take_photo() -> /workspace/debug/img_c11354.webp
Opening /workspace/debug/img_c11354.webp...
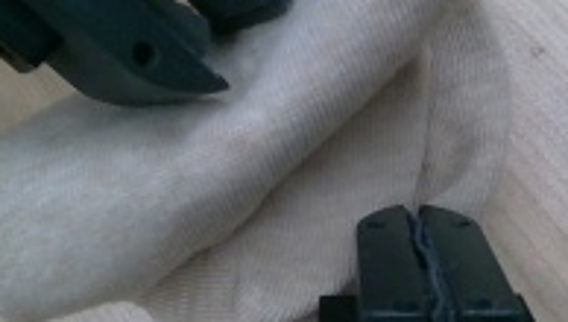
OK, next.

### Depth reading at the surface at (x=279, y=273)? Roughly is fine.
101 millimetres or so.

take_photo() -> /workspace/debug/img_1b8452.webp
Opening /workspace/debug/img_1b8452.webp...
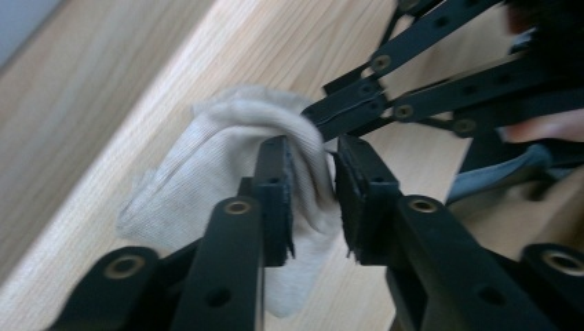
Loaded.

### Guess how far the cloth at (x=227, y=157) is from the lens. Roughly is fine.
Depth: 110 millimetres.

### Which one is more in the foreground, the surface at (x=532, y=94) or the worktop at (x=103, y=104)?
The surface at (x=532, y=94) is closer to the camera.

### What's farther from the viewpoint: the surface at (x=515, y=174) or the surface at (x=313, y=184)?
The surface at (x=515, y=174) is deeper.

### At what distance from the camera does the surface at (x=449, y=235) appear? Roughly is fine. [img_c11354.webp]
It's 80 millimetres away.

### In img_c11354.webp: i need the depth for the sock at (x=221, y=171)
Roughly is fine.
It's roughly 84 millimetres from the lens.

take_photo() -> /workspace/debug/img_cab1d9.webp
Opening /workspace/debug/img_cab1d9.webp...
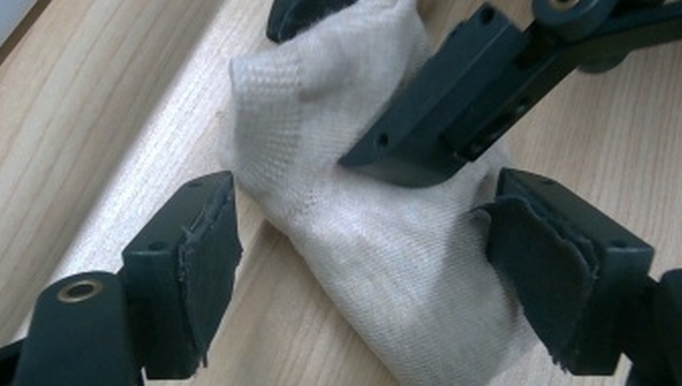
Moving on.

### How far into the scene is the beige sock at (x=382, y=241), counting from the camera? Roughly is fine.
Roughly 92 millimetres.

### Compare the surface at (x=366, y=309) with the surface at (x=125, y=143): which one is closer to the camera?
The surface at (x=366, y=309) is closer to the camera.

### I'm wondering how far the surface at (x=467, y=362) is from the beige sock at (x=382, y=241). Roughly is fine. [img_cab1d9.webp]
They're about 32 millimetres apart.

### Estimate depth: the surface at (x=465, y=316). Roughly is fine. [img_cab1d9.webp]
I'd estimate 93 millimetres.

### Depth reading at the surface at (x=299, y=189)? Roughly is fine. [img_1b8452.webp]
113 millimetres from the camera.

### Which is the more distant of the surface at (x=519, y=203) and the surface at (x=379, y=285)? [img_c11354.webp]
The surface at (x=519, y=203), I'd say.

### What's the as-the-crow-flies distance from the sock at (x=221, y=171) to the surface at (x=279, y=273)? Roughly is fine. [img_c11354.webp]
Straight line: 25 millimetres.

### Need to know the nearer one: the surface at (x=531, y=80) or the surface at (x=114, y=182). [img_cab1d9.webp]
That would be the surface at (x=531, y=80).

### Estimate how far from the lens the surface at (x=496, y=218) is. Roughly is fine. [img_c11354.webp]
115 millimetres from the camera.

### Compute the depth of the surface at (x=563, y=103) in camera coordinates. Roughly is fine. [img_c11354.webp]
Roughly 120 millimetres.

